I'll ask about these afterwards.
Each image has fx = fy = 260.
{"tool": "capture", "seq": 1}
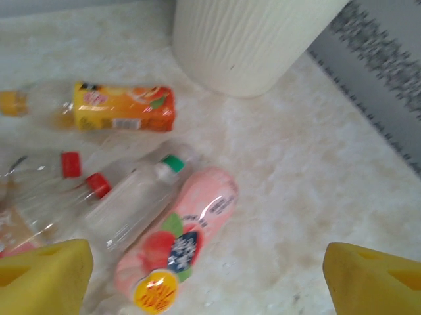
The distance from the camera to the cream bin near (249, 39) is 34.2 cm.
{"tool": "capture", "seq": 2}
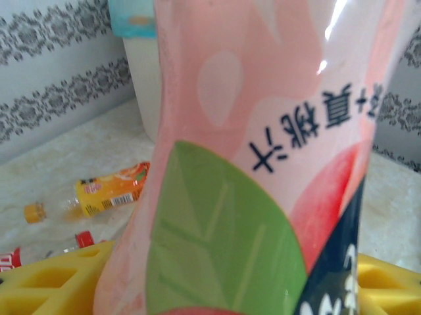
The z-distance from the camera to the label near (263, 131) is 5.0 cm.
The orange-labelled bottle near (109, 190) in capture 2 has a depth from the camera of 40.7 cm.
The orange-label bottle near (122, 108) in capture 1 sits 32.1 cm from the camera.
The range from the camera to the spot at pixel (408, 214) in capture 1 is 45.9 cm.
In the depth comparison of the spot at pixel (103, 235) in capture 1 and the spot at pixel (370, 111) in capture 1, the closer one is the spot at pixel (103, 235) in capture 1.
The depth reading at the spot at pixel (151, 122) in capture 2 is 52.2 cm.
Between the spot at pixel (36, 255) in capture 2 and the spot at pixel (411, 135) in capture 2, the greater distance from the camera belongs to the spot at pixel (411, 135) in capture 2.
